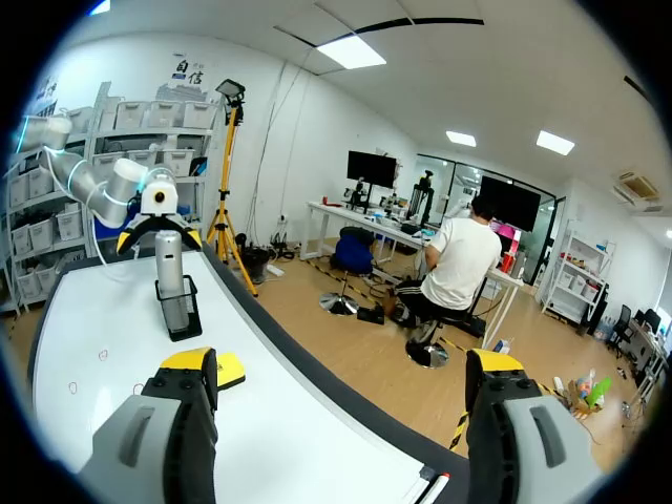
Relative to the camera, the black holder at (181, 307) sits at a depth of 0.30 meters.
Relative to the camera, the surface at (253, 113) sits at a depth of 2.12 meters.
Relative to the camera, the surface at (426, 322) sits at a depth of 1.57 meters.
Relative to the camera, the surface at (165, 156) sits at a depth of 1.24 meters.
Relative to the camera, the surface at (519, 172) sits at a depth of 3.74 meters.
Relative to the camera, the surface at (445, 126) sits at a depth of 3.44 meters.
